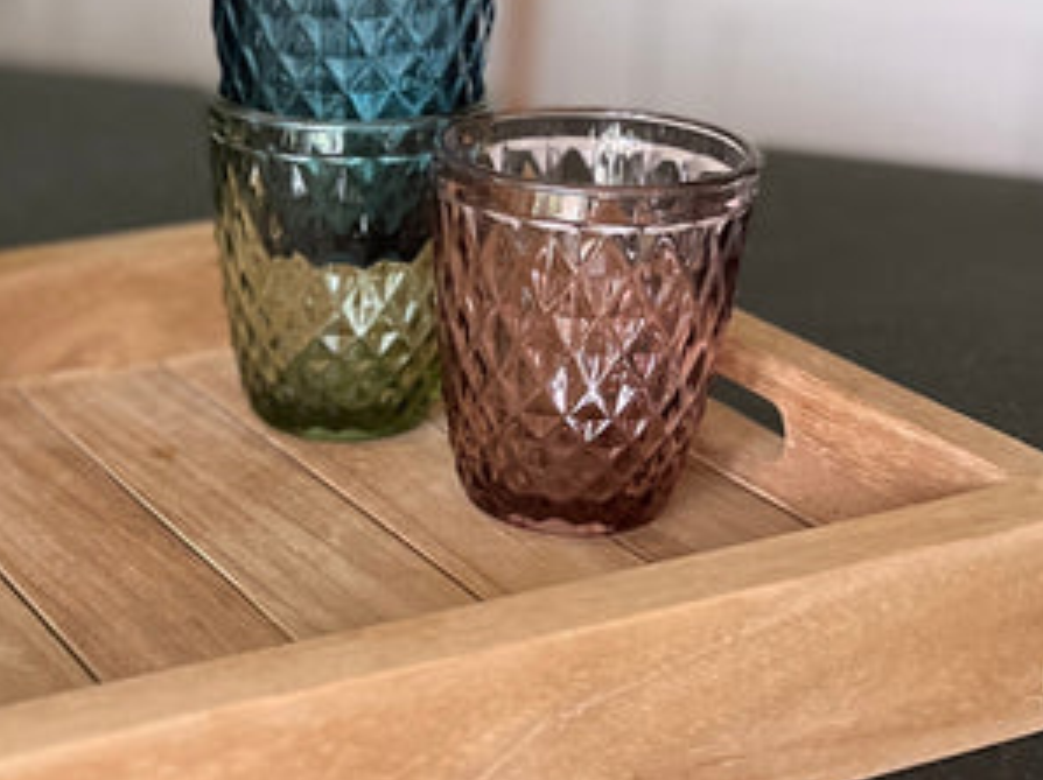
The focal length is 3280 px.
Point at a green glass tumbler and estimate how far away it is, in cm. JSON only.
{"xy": [327, 267], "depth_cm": 92.1}
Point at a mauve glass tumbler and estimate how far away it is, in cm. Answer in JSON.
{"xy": [582, 306], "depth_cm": 84.3}
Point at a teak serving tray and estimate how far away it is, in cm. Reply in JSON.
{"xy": [68, 690], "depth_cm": 77.6}
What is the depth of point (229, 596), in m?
0.850
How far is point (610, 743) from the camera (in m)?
0.773
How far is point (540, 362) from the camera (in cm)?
85.4
